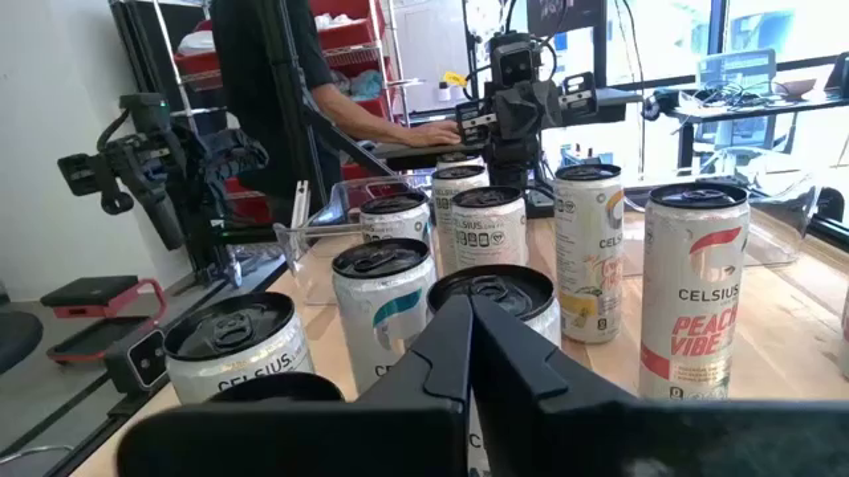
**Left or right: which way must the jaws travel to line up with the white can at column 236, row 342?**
Left.

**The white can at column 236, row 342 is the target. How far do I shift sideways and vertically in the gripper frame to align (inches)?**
3.6 in to the left, then 1.8 in down.

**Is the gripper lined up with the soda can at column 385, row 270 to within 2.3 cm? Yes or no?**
No.

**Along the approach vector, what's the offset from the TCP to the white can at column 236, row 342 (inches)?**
About 2.1 in.

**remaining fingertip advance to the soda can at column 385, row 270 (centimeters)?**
About 11.0 cm.

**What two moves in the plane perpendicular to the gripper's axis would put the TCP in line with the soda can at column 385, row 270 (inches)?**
1.4 in to the left, then 1.6 in down.

